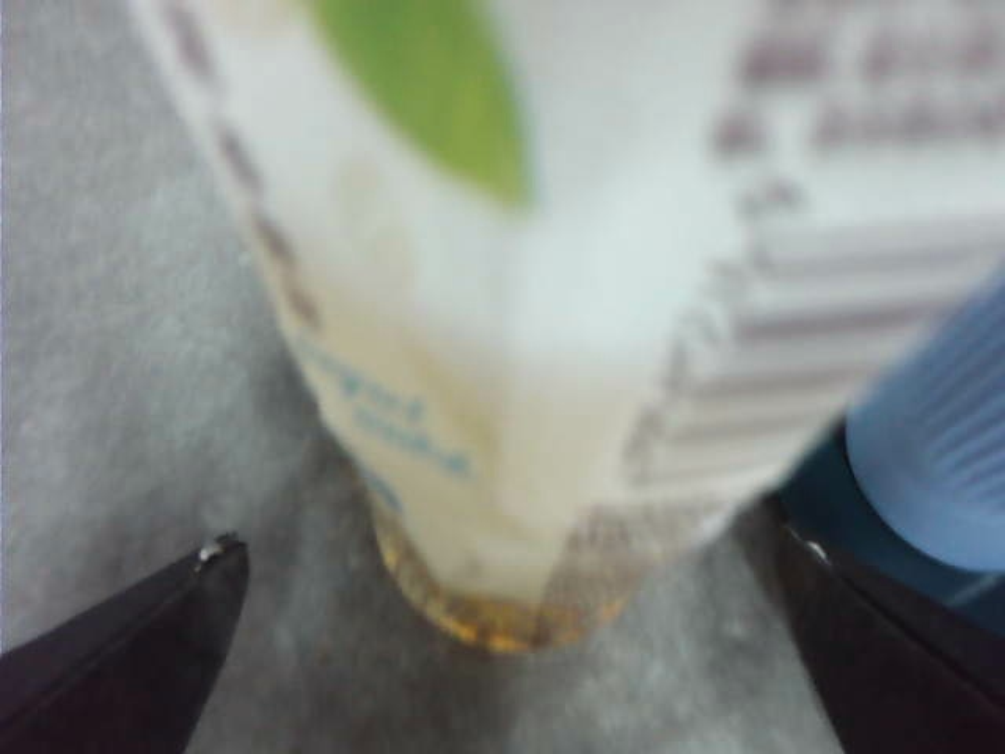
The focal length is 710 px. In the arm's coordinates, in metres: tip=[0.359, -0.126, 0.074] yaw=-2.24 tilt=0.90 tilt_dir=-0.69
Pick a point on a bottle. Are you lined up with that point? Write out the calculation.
Bottle: at (518, 314)
Where the gripper would land if lowered straight down: (520, 549)
Offset right in the image ≈ -0.002 m
Offset up in the image ≈ -0.007 m, ignoring height (the point only appears above the landing spot because of the viewpoint)
Image right, in the arm's axes = (cos(yaw), sin(yaw)) = (cos(-2.24), sin(-2.24)) = (-0.620, -0.784)
Image up, in the arm's axes = (-sin(yaw), cos(yaw)) = (0.784, -0.620)
Move = offset right × image right + offset up × image up = -0.002 × (-0.620, -0.784) + (-0.007) × (0.784, -0.620) = (-0.004, 0.006) m
Goal = tip + move = (0.359, -0.126) + (-0.004, 0.006) = (0.355, -0.120) m
Distance to move = √((-0.004)² + 0.006²) = 0.007 m
Lined up (within 0.02 m)? 0.007 < 0.02, so yes
